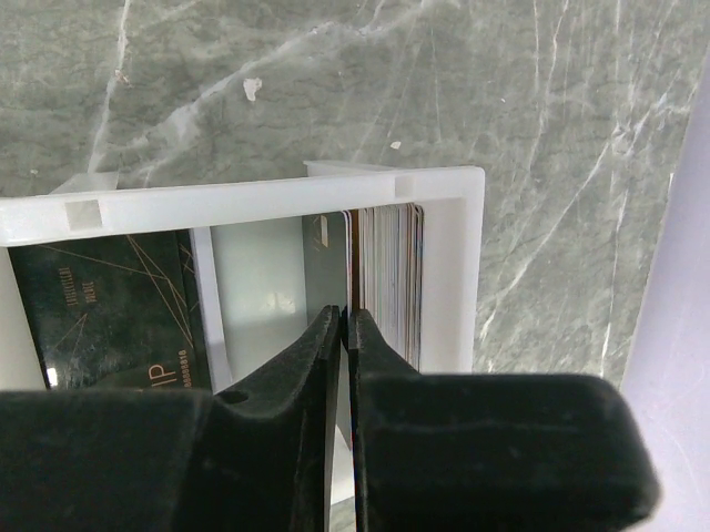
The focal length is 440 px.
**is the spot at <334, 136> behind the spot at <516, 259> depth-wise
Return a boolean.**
False

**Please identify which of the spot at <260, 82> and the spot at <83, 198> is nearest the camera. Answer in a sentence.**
The spot at <83, 198> is nearer.

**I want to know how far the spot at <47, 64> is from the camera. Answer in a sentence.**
I'd say 15.2 cm.

